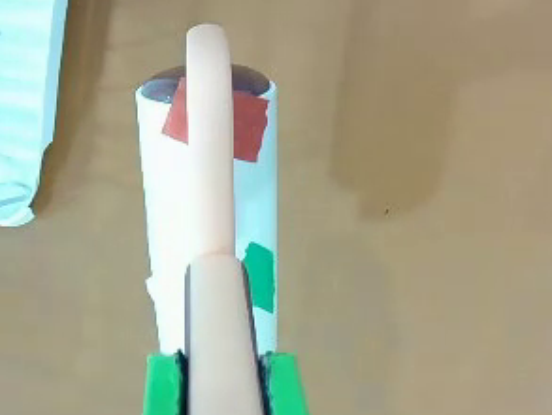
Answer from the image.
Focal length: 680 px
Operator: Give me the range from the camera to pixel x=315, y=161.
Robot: 14.0 inches
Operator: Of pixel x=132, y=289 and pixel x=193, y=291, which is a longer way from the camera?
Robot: Pixel x=132, y=289
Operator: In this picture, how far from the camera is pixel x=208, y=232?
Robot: 7.3 inches
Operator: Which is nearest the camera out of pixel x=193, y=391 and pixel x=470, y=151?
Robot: Pixel x=193, y=391
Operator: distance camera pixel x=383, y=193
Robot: 13.7 inches
